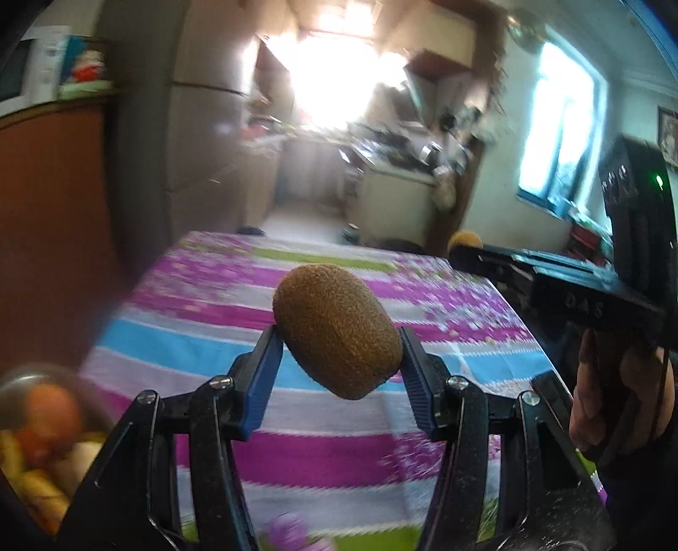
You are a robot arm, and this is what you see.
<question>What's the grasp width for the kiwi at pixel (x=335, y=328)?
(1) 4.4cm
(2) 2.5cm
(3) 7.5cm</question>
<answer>1</answer>
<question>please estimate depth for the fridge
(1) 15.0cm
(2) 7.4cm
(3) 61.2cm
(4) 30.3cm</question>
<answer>3</answer>
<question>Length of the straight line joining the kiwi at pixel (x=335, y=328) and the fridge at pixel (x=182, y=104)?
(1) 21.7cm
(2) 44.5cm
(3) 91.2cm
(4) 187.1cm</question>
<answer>3</answer>
